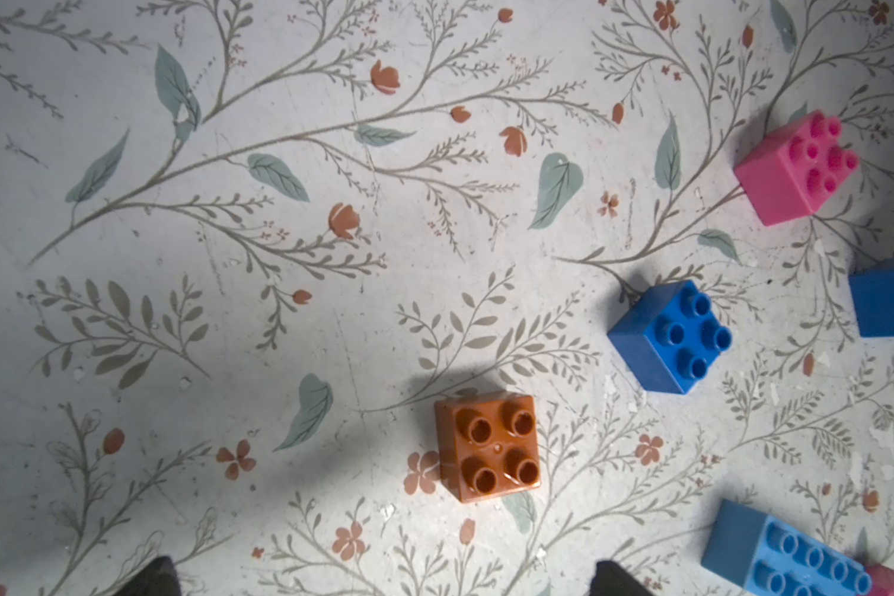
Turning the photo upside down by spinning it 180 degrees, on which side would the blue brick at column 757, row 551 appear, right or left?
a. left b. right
a. left
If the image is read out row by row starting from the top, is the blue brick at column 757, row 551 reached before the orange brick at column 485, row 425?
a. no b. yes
a. no
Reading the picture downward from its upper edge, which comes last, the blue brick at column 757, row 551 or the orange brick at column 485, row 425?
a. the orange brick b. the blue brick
b. the blue brick
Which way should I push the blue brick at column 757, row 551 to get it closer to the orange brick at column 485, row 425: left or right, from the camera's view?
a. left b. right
a. left
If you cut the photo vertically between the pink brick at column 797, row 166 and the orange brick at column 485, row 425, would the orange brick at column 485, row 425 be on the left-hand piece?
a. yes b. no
a. yes
